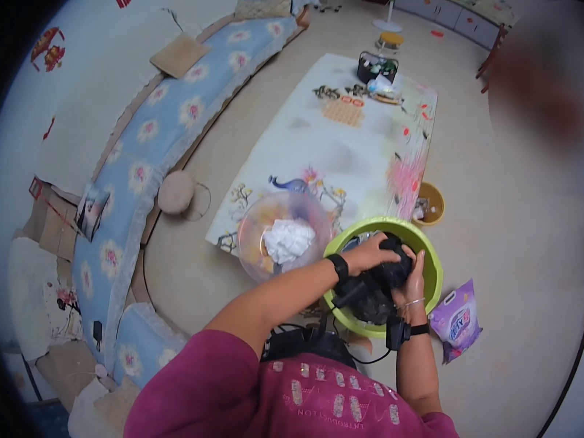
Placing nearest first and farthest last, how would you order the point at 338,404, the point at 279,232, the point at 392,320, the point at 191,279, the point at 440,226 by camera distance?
1. the point at 338,404
2. the point at 392,320
3. the point at 279,232
4. the point at 440,226
5. the point at 191,279

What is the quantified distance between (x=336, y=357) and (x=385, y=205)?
0.68 metres

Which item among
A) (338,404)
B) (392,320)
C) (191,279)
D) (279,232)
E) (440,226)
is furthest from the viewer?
(191,279)

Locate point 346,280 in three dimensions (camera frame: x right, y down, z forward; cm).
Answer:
(9.5, 11.1, 38.4)

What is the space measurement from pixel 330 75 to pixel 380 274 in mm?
1179

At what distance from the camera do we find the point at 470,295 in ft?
3.13

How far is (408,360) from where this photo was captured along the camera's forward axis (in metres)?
0.33

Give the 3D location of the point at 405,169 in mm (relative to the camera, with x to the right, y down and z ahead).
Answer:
(511, -235, 914)

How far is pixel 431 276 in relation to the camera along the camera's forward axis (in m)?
0.62

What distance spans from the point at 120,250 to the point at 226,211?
825 mm

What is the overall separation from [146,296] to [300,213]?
1262 millimetres

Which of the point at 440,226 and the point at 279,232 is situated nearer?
the point at 279,232

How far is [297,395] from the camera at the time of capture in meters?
0.20

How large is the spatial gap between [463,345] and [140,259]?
7.241ft

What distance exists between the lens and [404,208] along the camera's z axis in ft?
2.84

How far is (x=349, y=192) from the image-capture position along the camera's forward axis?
3.016 feet

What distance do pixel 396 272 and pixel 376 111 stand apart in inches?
36.53

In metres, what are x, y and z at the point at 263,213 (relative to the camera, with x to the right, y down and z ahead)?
(-0.115, -0.023, 0.913)

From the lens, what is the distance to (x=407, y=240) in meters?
0.69

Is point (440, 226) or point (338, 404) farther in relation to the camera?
point (440, 226)

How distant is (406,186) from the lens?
0.89 meters

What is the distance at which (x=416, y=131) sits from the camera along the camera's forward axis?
96.4 cm
